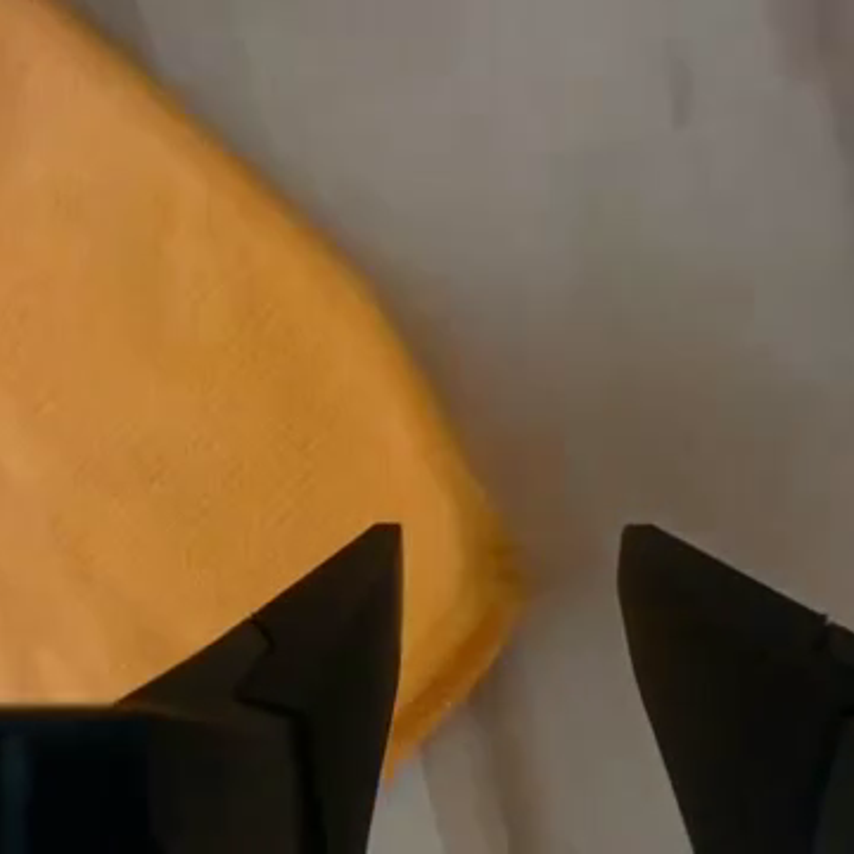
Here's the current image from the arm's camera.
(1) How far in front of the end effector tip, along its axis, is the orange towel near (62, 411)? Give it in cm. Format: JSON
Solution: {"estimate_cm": 5.0}
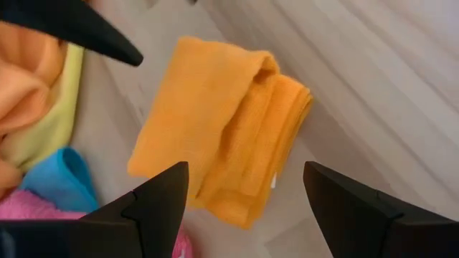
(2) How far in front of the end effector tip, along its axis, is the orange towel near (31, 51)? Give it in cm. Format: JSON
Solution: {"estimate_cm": 14.6}
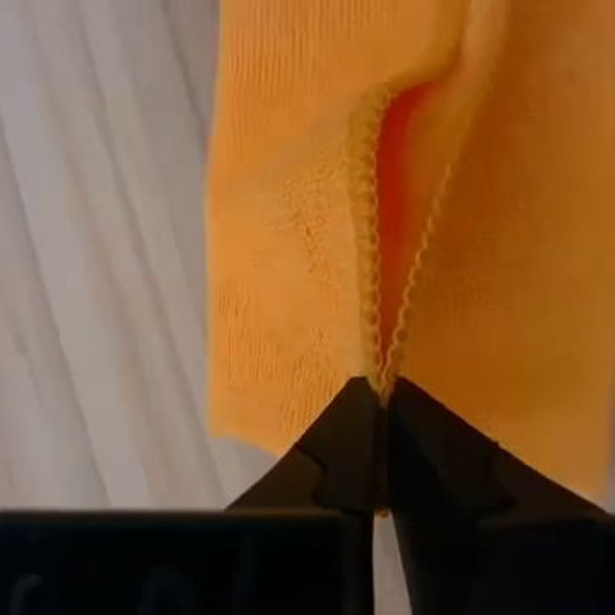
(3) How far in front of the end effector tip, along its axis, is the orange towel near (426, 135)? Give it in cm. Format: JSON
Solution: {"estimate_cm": 4.7}
